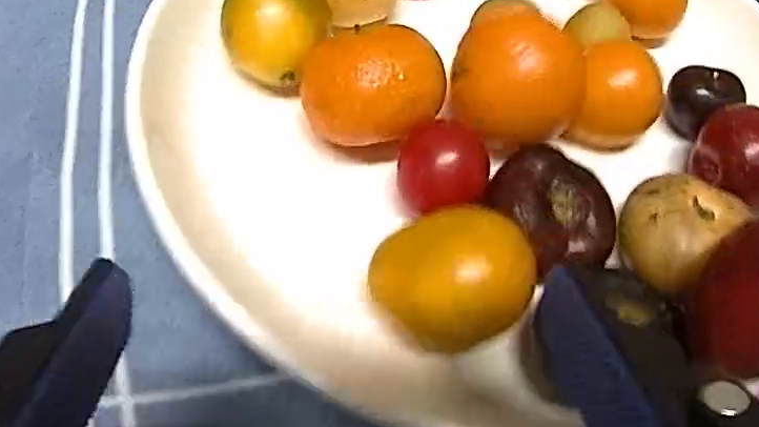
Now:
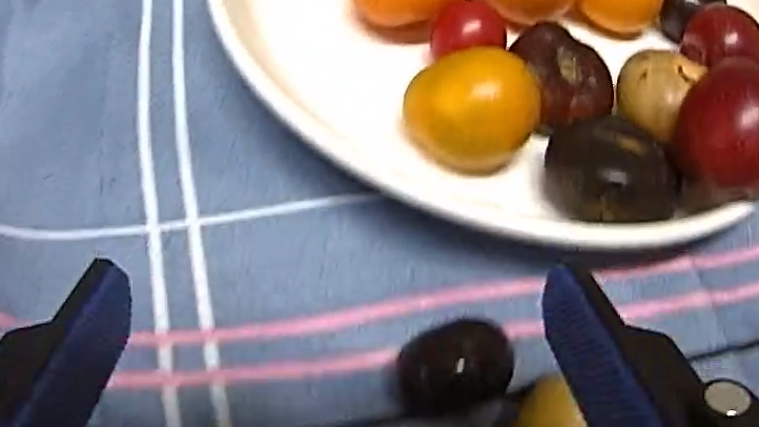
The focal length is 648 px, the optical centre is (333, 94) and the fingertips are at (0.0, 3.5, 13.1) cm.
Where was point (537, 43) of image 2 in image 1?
[526, 175]
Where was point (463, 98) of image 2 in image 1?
[442, 280]
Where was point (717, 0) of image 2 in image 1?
[735, 93]
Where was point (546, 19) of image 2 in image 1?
[535, 142]
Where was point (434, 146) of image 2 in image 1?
[406, 329]
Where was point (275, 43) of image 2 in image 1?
[212, 187]
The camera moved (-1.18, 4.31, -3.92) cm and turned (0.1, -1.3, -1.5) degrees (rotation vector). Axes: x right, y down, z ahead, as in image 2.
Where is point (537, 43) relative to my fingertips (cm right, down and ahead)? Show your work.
In image 1: (526, 175)
Lens distortion: small
Without the rotation = (526, 175) rotated by (-0.1, 1.3, 1.5) degrees = (540, 182)
Disparity in y = 182 - 43 = 139 px
Pixels from centre = 182 - 94 = 88 px
Depth = (focal length × move down - pixels from centre × move ahead) / disparity = (648 × 4.31 - 88 × (-3.92)) / 139 = (2792.88 - (-344.96)) / 139 = 3137.84 / 139 = 22.6 cm
Right of the camera ≈ 7.4 cm
Down from the camera ≈ -1.8 cm
From the fingertips = (right, down, depth) - fingertips = (7.4, -1.8, 22.6) - (0.0, 3.5, 13.1) = (7.4, -5.3, 9.5) cm
Between the fingers? no
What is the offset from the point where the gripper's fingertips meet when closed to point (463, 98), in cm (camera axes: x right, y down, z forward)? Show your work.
In image 1: (442, 280)
Lens distortion: small
Without the rotation = (442, 280) rotated by (-0.1, 1.3, 1.5) degrees = (452, 285)
Disparity in y = 285 - 98 = 187 px
Pixels from centre = 285 - 94 = 191 px
Depth = (focal length × move down - pixels from centre × move ahead) / disparity = (648 × 4.31 - 191 × (-3.92)) / 187 = (2792.88 - (-748.72)) / 187 = 3541.6 / 187 = 18.9 cm
Right of the camera = (x - centre x) × depth / focal length = (463 - 333) × 18.9 / 648 = 3.8 cm
Down from the camera = (y - centre y) × depth / focal length = (98 - 94) × 18.9 / 648 = 0.1 cm
From the fingertips = (right, down, depth) - fingertips = (3.8, 0.1, 18.9) - (0.0, 3.5, 13.1) = (3.8, -3.4, 5.8) cm
Between the fingers? no
